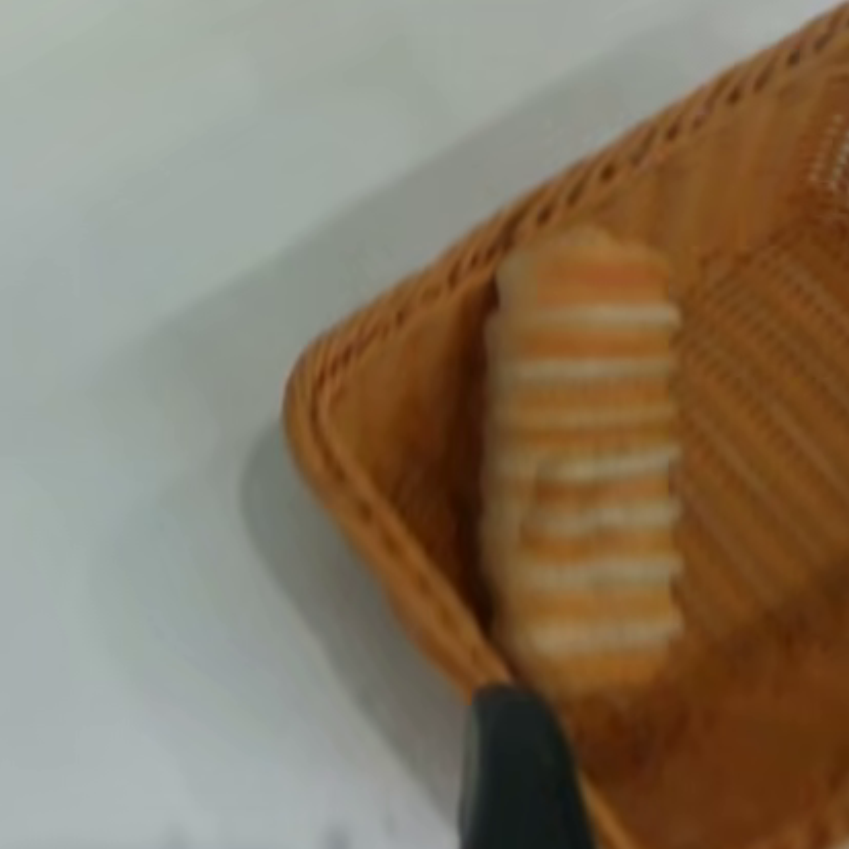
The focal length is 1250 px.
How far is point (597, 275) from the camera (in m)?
0.39
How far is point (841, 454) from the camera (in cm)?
46.8
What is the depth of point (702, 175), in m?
0.44
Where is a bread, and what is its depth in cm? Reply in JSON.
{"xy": [583, 466], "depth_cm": 38.6}
